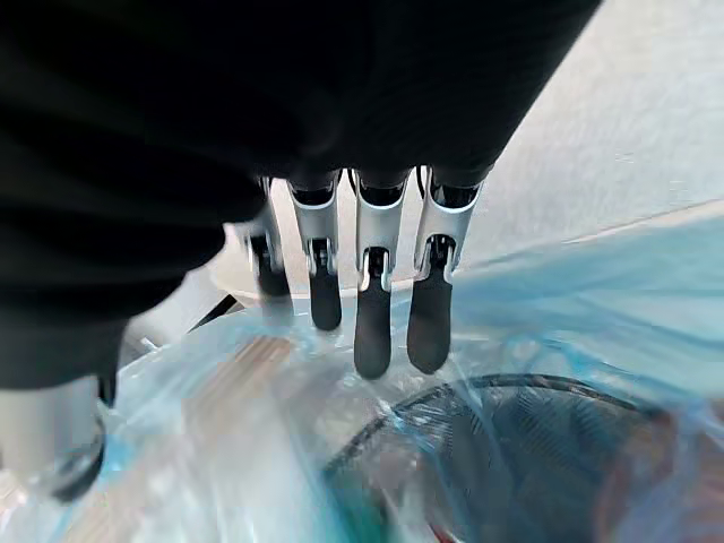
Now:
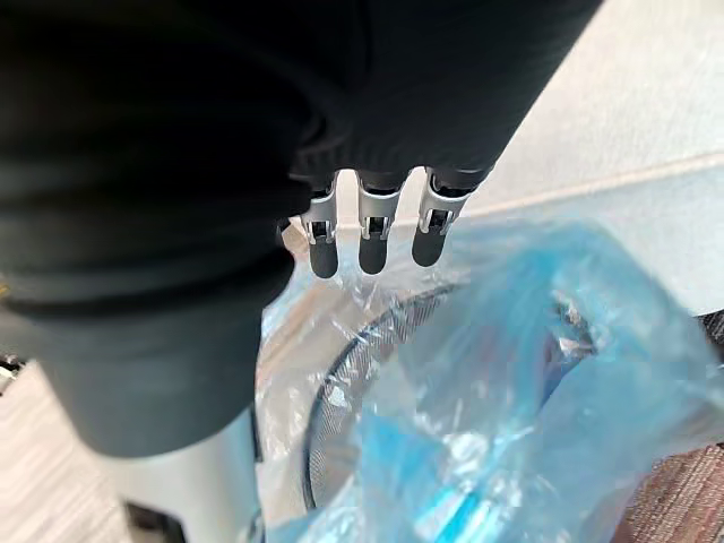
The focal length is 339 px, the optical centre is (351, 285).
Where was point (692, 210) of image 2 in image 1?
out of view
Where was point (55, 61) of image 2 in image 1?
on the gripper
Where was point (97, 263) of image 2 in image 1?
on the gripper
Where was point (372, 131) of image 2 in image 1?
on the gripper
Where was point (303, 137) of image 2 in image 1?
on the gripper
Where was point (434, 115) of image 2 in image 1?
on the gripper
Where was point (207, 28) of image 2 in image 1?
on the gripper
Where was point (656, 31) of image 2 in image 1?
out of view
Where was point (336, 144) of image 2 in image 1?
on the gripper
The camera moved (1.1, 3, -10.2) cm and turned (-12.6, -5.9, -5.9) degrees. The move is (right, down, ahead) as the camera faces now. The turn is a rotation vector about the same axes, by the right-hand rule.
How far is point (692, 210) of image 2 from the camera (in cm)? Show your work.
In image 1: out of view, so can't triangulate
Depth by eye: about 18.2 cm
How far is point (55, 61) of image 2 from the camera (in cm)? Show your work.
In image 1: it moves with the camera, so can't triangulate
Depth by eye: about 3.8 cm
